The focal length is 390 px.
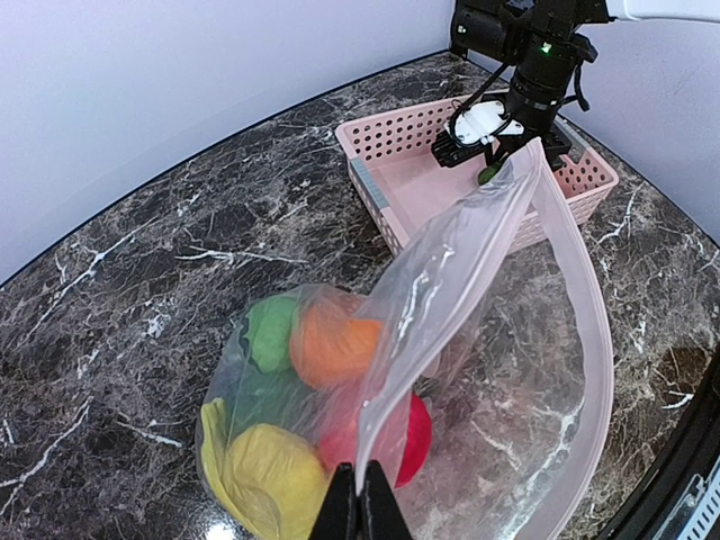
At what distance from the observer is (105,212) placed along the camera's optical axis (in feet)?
1.663

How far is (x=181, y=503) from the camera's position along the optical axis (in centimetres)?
29.8

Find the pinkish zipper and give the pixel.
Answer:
(587, 315)

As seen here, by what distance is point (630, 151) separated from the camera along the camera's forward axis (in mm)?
550

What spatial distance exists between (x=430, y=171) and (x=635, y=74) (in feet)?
1.360

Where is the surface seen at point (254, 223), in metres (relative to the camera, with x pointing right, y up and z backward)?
(-0.119, 0.061, -0.471)

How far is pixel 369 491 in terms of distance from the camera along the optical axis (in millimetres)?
75

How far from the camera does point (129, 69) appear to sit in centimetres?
42.0

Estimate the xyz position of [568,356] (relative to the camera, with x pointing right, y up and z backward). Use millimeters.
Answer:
(231, -89, -358)

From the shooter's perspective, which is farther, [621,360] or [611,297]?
[611,297]

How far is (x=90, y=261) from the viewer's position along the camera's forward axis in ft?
1.501

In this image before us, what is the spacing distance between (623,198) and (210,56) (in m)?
0.647

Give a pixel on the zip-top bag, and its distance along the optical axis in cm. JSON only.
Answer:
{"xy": [473, 293], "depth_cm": 11.0}

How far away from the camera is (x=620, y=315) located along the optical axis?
372 mm

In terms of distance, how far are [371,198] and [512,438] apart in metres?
0.269

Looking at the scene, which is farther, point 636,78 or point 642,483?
point 636,78

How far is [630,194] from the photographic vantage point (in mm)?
472

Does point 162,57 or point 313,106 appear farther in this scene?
point 313,106

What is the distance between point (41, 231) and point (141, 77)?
0.291m

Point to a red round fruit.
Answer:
[414, 441]
